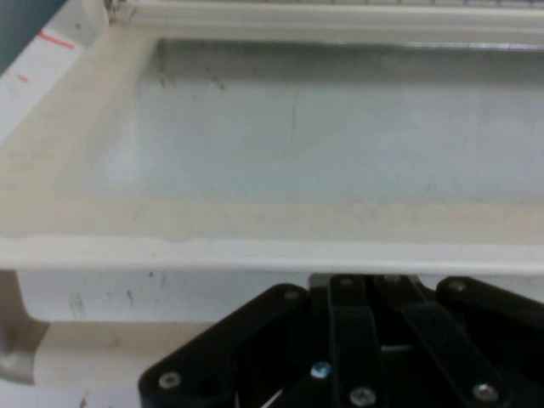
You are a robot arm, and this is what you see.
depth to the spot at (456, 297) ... 138 mm
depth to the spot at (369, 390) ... 95 mm
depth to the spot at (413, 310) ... 121 mm
